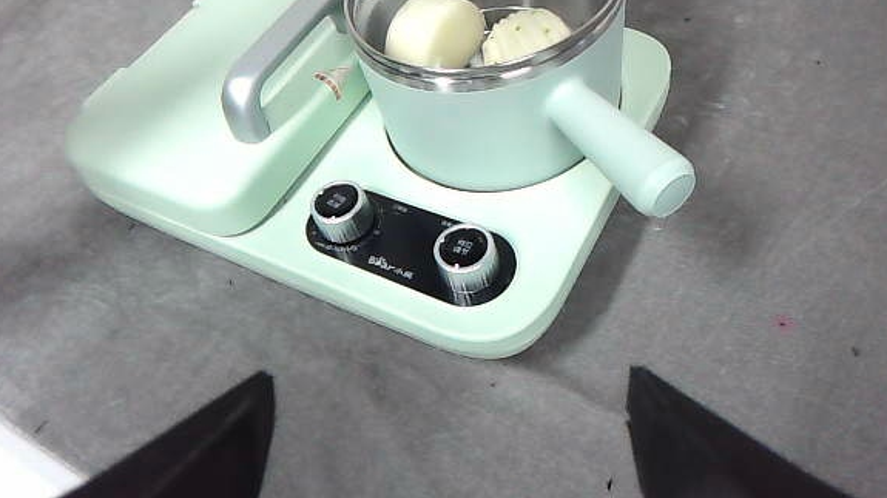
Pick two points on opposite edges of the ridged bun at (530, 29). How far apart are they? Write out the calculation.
True span: about 4.9 cm
Opposite edges: (482, 54), (558, 16)
Span in the image = sqrt((558 - 482)^2 + (54 - 16)^2) = 85 px
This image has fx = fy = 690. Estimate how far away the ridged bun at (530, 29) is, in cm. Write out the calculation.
Depth = focal length * true span / span in the image = 690 * 4.9 / 85 = 39.8 cm
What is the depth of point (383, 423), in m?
0.394
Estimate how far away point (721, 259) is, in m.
0.418
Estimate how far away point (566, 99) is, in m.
0.355
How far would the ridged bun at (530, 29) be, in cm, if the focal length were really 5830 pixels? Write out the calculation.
Depth = focal length * true span / span in the image = 5830 * 4.9 / 85 = 336.1 cm
